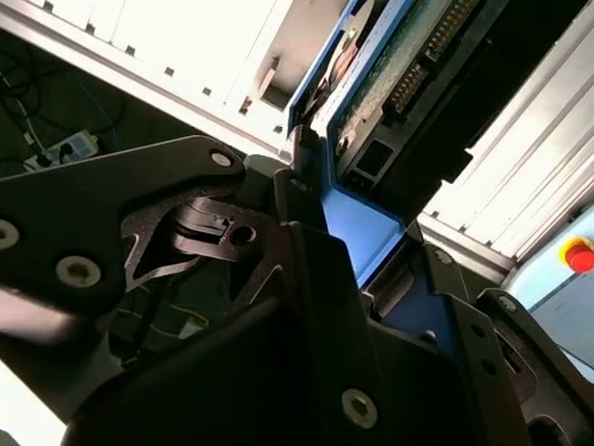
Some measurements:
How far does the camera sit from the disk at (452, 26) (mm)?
112 mm.
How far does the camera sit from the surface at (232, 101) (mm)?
469 mm.
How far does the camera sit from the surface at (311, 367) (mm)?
70 mm.
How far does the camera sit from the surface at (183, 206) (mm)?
102 mm.
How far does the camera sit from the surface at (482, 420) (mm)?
76 mm.
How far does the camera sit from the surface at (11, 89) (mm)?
1319 mm.
